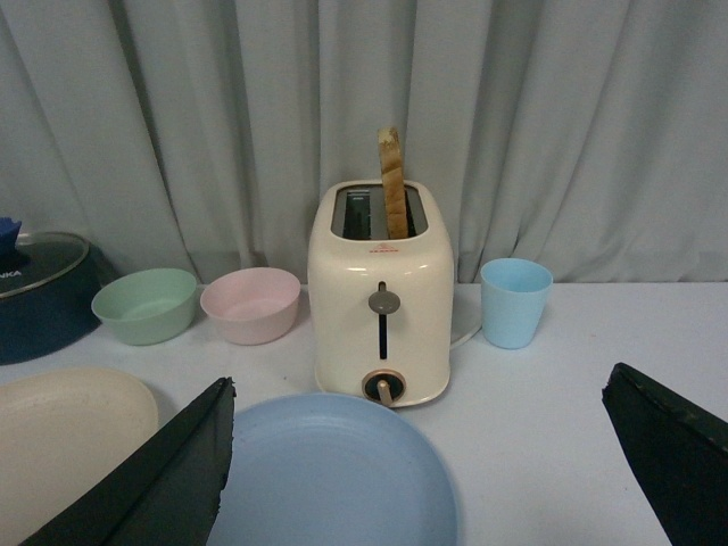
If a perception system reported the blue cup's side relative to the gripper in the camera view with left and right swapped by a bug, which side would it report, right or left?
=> Left
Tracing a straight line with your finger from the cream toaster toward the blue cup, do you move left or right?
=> Right
